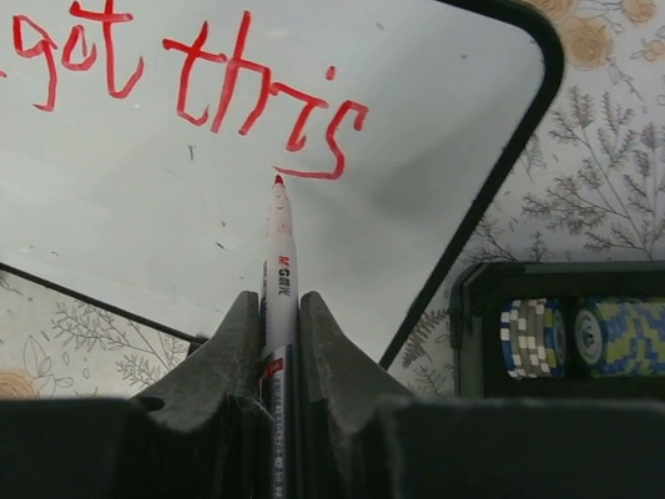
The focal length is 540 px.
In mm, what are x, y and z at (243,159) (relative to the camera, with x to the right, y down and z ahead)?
(-34, -34, 201)

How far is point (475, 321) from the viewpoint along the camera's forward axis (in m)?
0.276

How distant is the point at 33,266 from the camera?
0.284 meters

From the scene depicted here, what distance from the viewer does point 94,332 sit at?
0.318m

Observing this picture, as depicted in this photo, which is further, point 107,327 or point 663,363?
point 107,327

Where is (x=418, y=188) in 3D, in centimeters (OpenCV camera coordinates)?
(3.0, -2.1, 19.3)

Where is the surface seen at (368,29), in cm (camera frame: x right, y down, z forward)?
(1.0, -6.5, 15.9)

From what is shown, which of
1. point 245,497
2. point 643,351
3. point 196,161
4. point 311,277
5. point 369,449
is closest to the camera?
point 369,449

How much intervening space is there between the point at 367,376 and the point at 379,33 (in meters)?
0.110

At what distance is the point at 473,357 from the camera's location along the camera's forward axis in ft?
0.916

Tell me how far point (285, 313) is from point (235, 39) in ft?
0.306

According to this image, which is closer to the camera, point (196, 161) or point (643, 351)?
point (196, 161)

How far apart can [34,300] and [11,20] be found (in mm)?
189

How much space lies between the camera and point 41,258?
0.277 metres

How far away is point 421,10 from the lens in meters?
0.152

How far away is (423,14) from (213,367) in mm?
116

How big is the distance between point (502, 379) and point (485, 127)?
149 millimetres

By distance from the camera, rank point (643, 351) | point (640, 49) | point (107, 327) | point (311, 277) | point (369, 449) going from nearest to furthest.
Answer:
point (369, 449), point (311, 277), point (643, 351), point (107, 327), point (640, 49)

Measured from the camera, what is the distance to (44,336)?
0.316 meters

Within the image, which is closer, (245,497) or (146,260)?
(245,497)

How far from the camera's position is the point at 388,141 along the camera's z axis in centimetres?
18.3

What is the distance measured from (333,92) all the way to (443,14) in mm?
41

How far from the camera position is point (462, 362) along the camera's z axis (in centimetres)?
29.9
